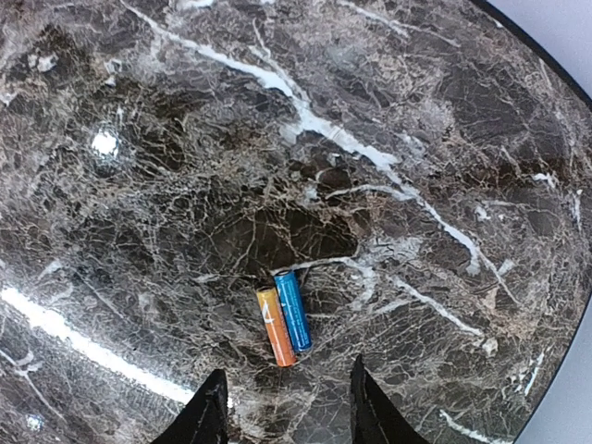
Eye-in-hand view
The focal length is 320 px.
The photo places pixel 139,69 at a depth of 149 millimeters.
The estimated depth of pixel 193,91 from the camera is 152 millimeters.
The distance from the camera to pixel 453,246 is 168 millimeters.
From the viewpoint of this photo, pixel 272,396 is 164 millimeters away.
The range from the camera to pixel 247,168 is 157 millimeters.
Pixel 263,259 has a depth from the camera of 160 millimeters.
Pixel 420,356 lies at roughly 170 millimeters from the camera.
